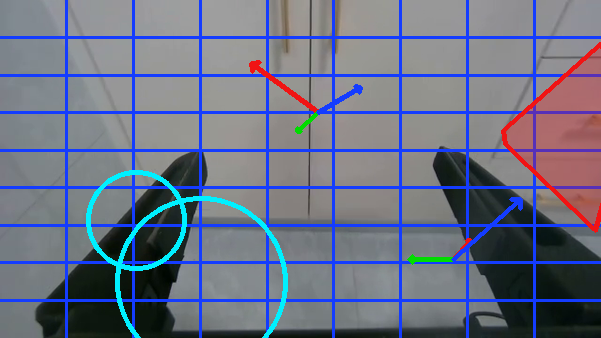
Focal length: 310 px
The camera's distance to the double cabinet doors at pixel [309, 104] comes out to 59.8 centimeters.
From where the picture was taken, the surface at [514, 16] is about 47.6 centimeters away.
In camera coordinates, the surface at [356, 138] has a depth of 65.0 centimeters.
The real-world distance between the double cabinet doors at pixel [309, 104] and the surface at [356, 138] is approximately 12.7 centimeters.
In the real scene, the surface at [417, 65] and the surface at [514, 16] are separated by 15.5 centimeters, point to point.
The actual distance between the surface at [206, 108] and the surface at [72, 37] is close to 24.6 centimeters.
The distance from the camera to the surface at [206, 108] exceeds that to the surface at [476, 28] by 11.9 centimeters.
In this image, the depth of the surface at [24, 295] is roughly 46.9 centimeters.
